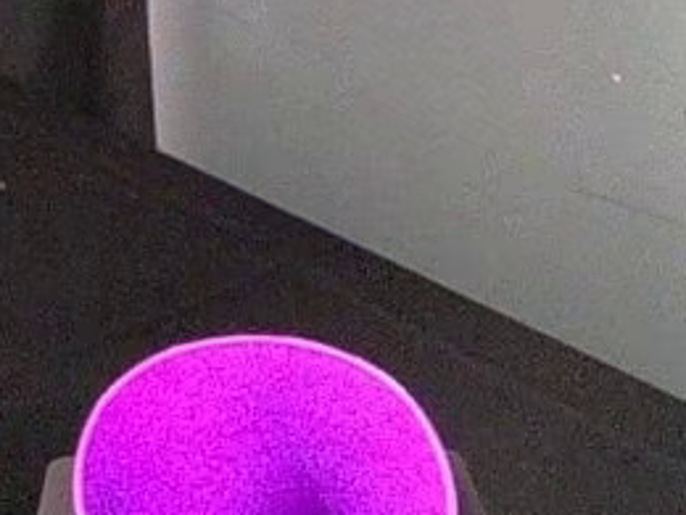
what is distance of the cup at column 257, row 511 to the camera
approximately 7 in
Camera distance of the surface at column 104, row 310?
approximately 19 in
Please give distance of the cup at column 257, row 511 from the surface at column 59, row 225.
approximately 15 in
